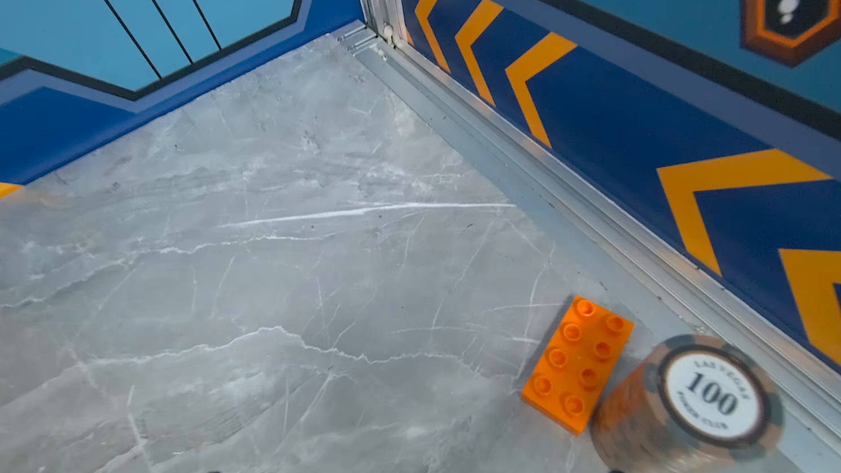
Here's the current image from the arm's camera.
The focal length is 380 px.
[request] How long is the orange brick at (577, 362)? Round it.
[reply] 6cm
